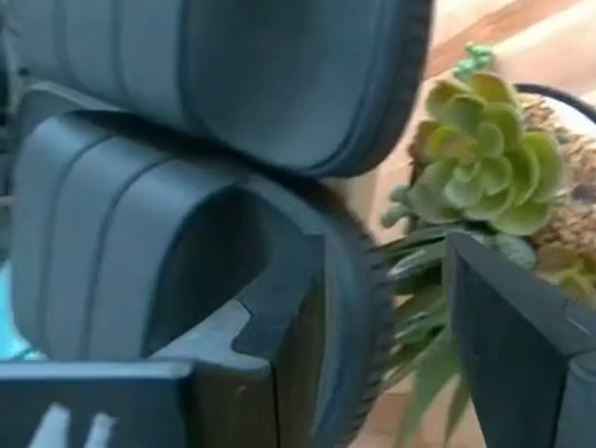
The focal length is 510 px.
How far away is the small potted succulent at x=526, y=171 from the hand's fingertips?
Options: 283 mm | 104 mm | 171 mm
104 mm
